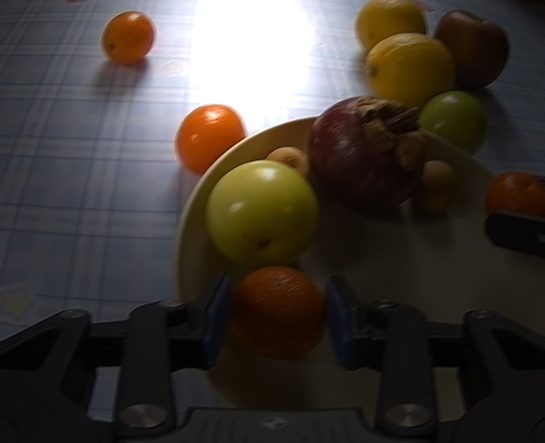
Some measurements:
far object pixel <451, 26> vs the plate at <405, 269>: pixel <451, 26>
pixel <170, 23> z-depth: 32.4 centimetres
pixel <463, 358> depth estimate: 9.0 centimetres
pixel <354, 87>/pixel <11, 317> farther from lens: pixel <354, 87>
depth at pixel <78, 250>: 20.1 centimetres
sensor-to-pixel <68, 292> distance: 18.8 centimetres
